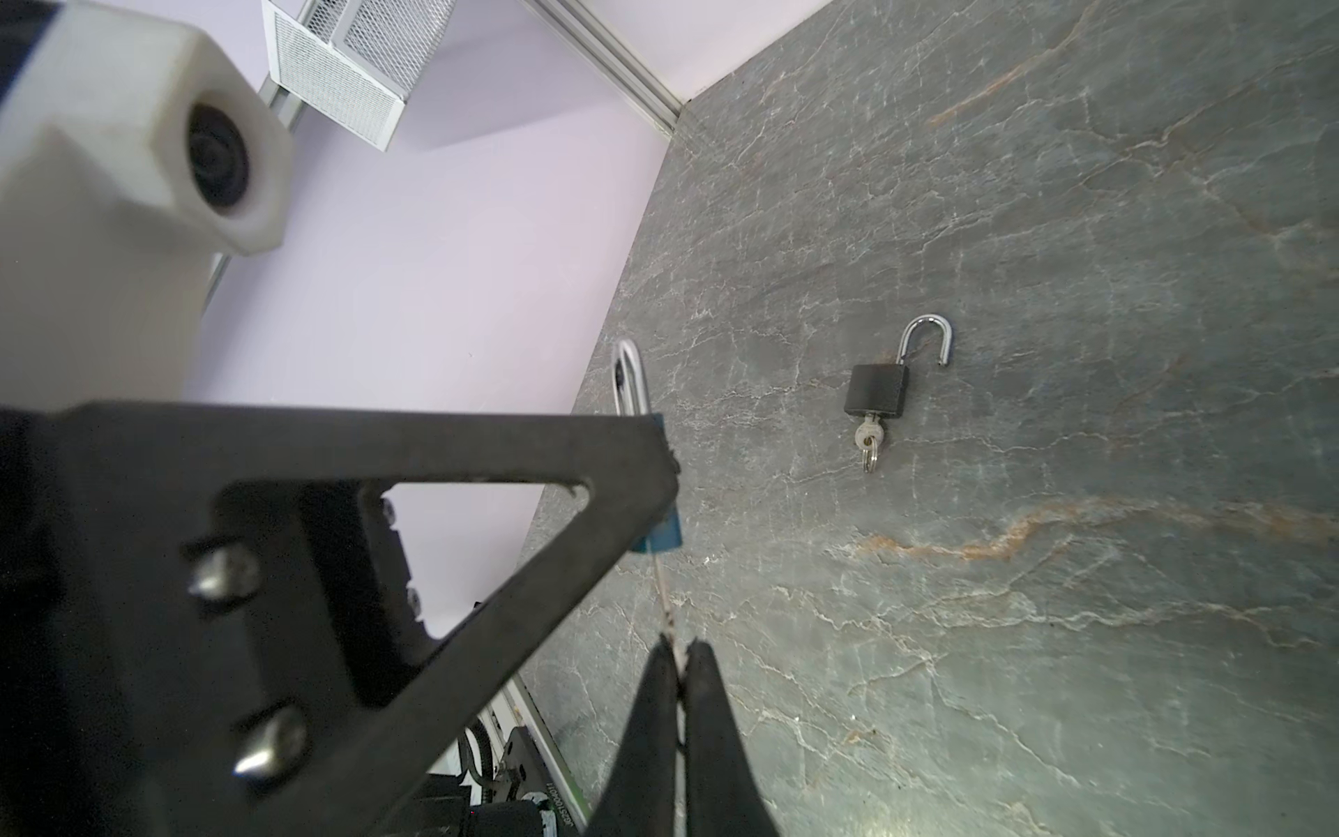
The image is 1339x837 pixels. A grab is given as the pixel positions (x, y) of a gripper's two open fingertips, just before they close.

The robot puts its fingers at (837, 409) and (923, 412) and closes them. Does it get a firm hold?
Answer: Yes

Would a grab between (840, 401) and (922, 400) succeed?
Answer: Yes

